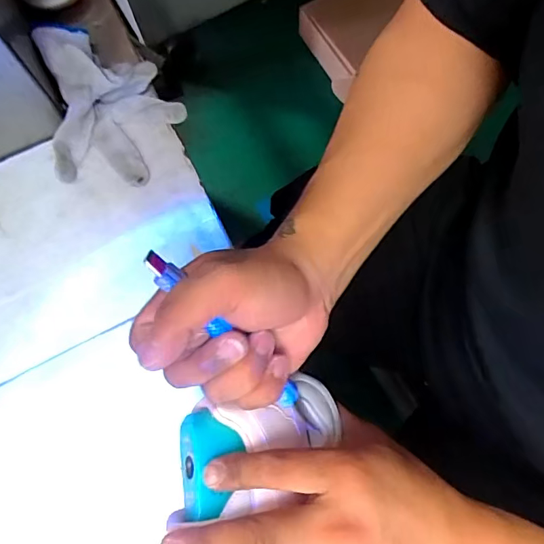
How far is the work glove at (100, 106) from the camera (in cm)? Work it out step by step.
Endpoints: (68, 29), (68, 182)
Actual span ≈ 14.4 cm
Span in pixels = 182 − 29 = 153 px
Focal length ≈ 480 px
Distance from the camera = focal length × actual span ÷ span in pixels = 480 × 14.4 ÷ 153 = 45.2 cm
